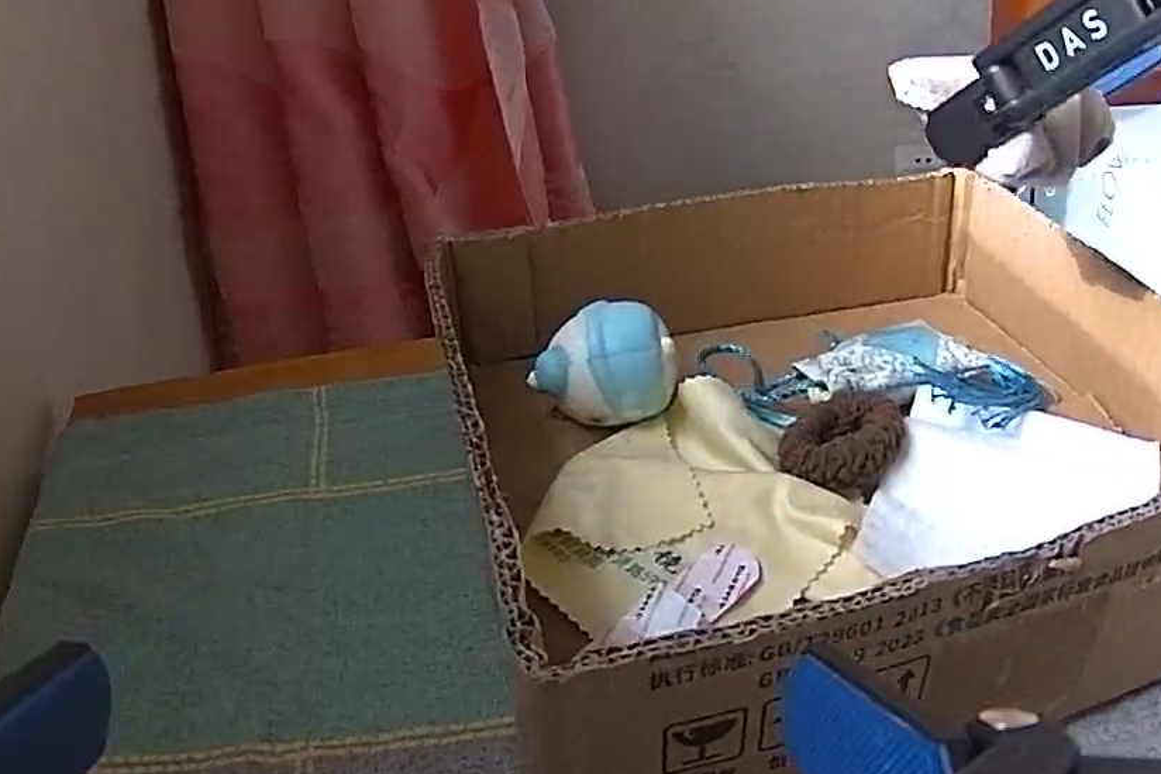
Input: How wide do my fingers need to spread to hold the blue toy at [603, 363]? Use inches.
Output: Maybe 1.9 inches.
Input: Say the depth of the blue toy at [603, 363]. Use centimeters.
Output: The camera is 37.0 centimeters from the blue toy at [603, 363].
